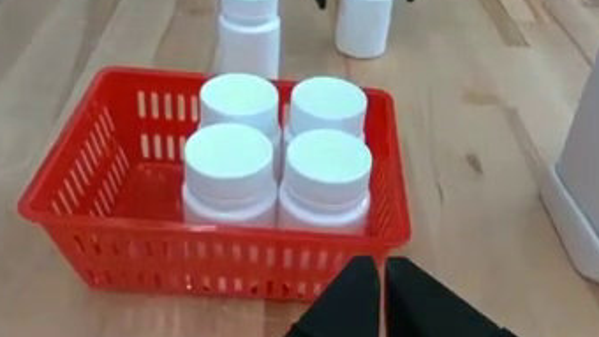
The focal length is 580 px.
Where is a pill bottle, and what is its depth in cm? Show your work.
Pixel: (229, 180)
Opposite edges: (229, 124), (229, 224)
Apparent size = 224 - 124 = 100 px
Physical size ≈ 4.2 cm
Depth = focal length × physical size / apparent size = 580 × 4.2 / 100 = 24.4 cm
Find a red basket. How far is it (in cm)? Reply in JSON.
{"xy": [101, 198], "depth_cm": 28.1}
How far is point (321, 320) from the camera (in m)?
0.08
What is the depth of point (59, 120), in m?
0.35
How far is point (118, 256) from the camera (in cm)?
23.5
